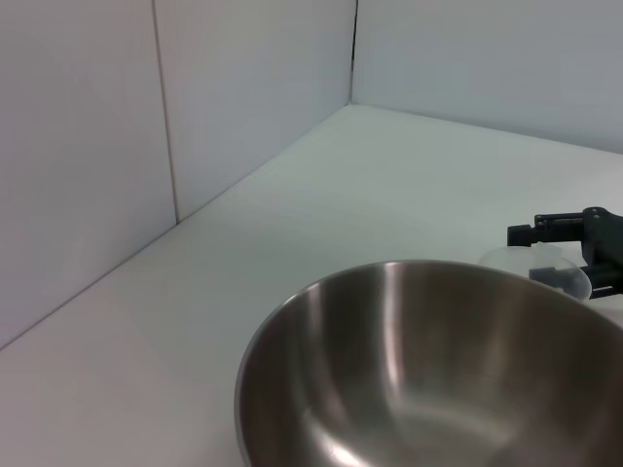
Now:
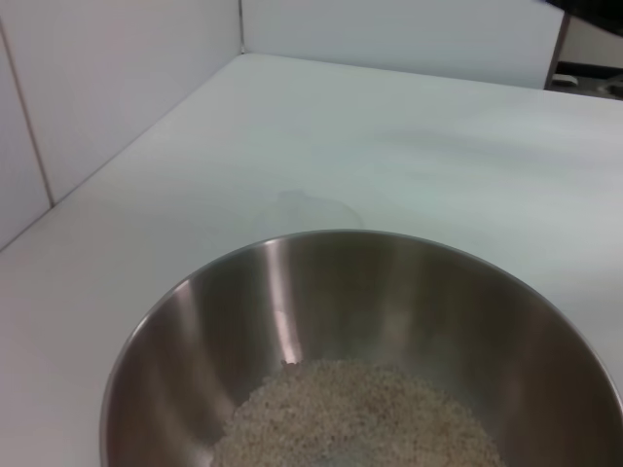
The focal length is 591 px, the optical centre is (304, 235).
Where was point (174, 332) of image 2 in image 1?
[303, 328]
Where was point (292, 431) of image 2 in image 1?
[392, 438]
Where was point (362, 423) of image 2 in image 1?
[458, 442]
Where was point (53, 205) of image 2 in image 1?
[178, 222]
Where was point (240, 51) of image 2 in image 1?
[348, 101]
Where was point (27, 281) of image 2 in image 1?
[159, 280]
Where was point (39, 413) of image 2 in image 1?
[167, 390]
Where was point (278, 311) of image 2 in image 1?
[388, 328]
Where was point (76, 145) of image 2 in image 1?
[207, 169]
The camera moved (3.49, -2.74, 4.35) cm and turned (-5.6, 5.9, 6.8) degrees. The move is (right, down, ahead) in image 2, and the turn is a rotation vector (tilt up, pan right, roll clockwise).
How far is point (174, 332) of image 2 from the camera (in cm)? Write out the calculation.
Same point in image 1: (303, 328)
Lens distortion: small
With the camera's turn undone = (303, 328) rotated by (5.6, -5.9, -6.8) degrees = (250, 273)
Disparity in x = 250 - 174 = 76 px
Pixels from centre = 250 - 304 = -54 px
Depth = (focal length * move right - pixels from centre * move ahead) / disparity = (591 * 3.49 - (-54) * 4.35) / 76 = (2062.59 - (-234.9)) / 76 = 2297.49 / 76 = 30.2 cm
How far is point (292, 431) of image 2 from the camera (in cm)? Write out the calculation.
Same point in image 1: (392, 438)
Lens distortion: small
With the camera's turn undone = (392, 438) rotated by (5.6, -5.9, -6.8) degrees = (348, 366)
Disparity in y = 366 - 431 = -65 px
Pixels from centre = 366 - 235 = 131 px
Depth = (focal length * move down - pixels from centre * move ahead) / disparity = (591 * (-2.74) - 131 * 4.35) / (-65) = (-1619.34 - 569.85) / (-65) = -2189.19 / (-65) = 33.7 cm
